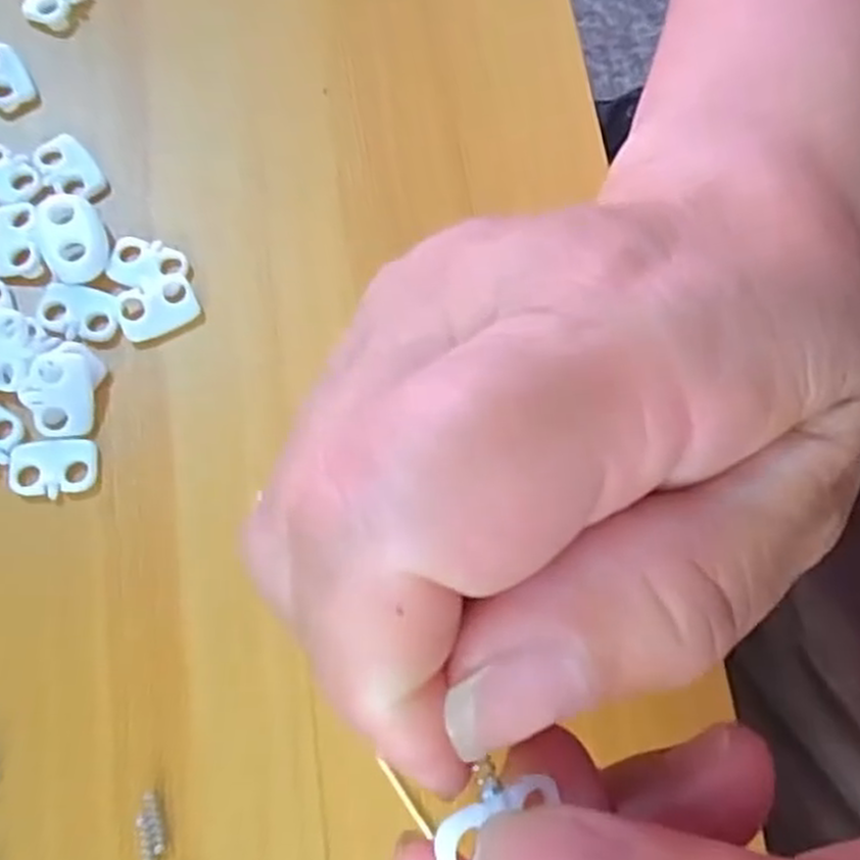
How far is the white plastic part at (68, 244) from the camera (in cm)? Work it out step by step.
Opposite edges: (72, 194), (72, 284)
Physical size ≈ 2.1 cm
Apparent size = 284 − 194 = 90 px
Focal length ≈ 790 px
Distance from the camera = focal length × physical size ÷ apparent size = 790 × 2.1 ÷ 90 = 18.4 cm
